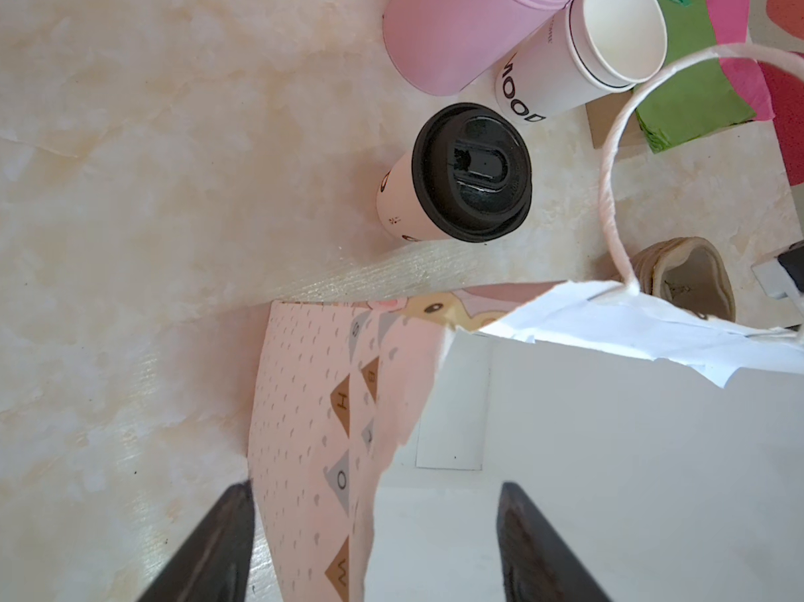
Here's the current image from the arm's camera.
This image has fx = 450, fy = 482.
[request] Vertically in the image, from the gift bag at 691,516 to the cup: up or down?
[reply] Up
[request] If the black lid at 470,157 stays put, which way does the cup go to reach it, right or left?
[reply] Left
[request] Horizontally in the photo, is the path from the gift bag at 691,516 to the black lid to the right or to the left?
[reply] Left
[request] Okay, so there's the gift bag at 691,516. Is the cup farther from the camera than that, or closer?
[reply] Farther
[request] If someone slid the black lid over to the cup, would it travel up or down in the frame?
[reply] Up
